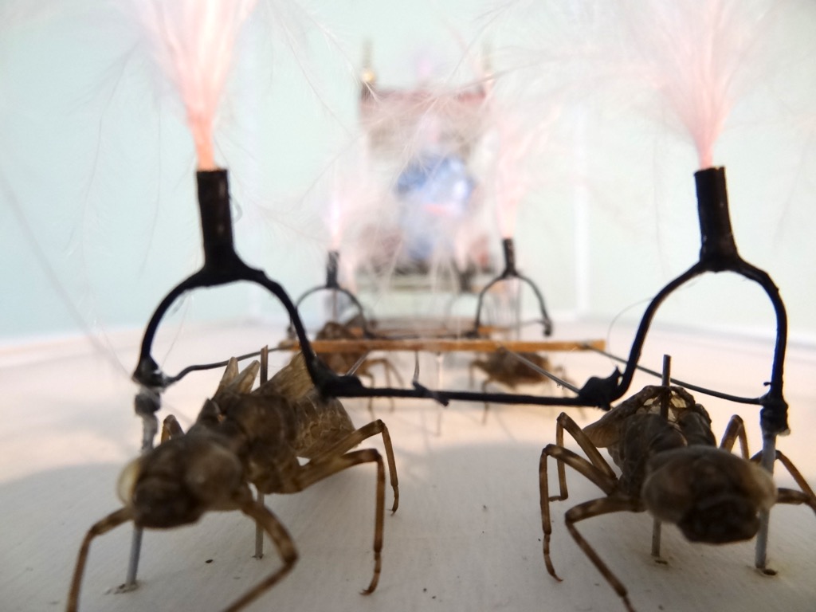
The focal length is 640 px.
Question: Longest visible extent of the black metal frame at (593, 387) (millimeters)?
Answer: 47mm

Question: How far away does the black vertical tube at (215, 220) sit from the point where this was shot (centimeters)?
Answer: 4.8cm

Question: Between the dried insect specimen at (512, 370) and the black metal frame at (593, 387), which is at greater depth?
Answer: The dried insect specimen

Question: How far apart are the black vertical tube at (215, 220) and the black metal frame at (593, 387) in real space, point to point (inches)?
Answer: 1.3in

